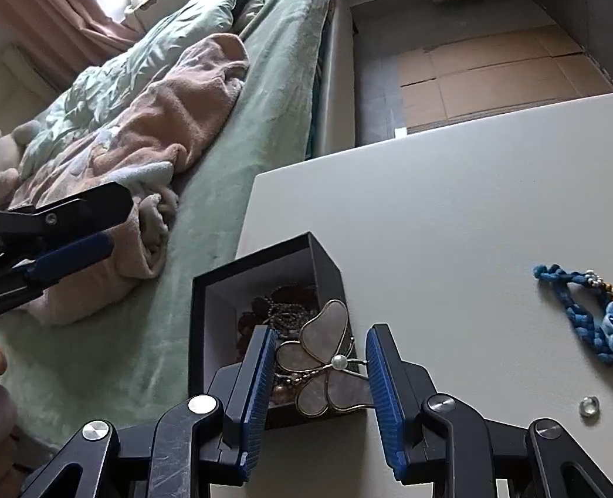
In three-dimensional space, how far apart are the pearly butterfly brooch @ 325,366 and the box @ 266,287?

Approx. 15.6 cm.

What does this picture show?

A black gripper with blue pads is at a butterfly-shaped ornament by an open dark box of jewelry on a white table, with a bed covered in green fabric beside it.

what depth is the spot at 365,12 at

Approx. 143.8 cm.

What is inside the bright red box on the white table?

The box on the table is black or dark gray, not bright red, and it has jewelry in it.

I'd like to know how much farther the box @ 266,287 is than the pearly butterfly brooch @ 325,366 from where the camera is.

Approx. 15.0 cm.

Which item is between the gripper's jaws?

A butterfly-shaped ornament with pale wings and a metallic outline is between the jaws.

